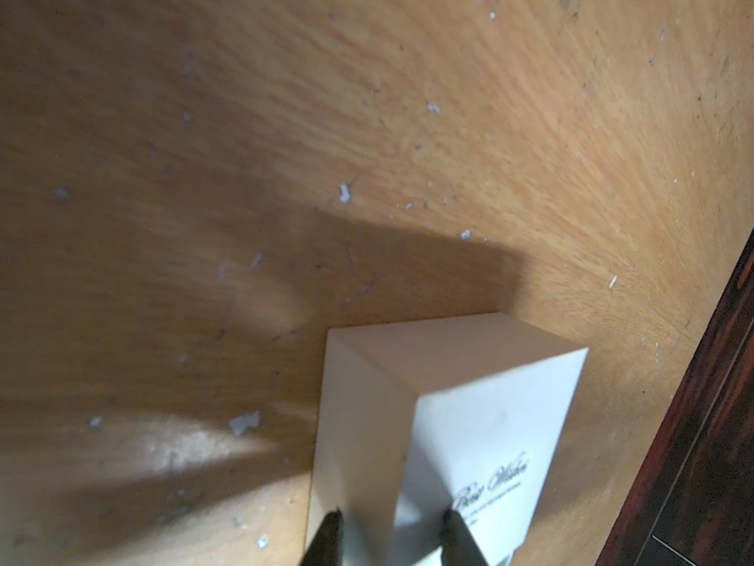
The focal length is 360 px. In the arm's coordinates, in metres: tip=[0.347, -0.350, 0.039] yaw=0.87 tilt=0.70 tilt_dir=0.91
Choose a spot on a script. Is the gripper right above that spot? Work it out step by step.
Script: at (492, 485)
Spot straight below the gripper: (378, 523)
Error right in the picture ≈ 0.028 m
Error up in the picture ≈ 0.005 m
Picture right, in the arm's axes = (cos(yaw), sin(yaw)) = (cos(0.87), sin(0.87)) = (0.645, 0.764)
Picture up, in the arm's axes = (-sin(yaw), cos(yaw)) = (-0.764, 0.645)
Move = error right × picture right + error up × picture up = 0.028 × (0.645, 0.764) + 0.005 × (-0.764, 0.645) = (0.014, 0.025) m
Goal = tip + move = (0.347, -0.350) + (0.014, 0.025) = (0.361, -0.325) m
Distance to move = √(0.014² + 0.025²) = 0.029 m
Lined up (within 0.02 m)? 0.029 ≥ 0.02, so no
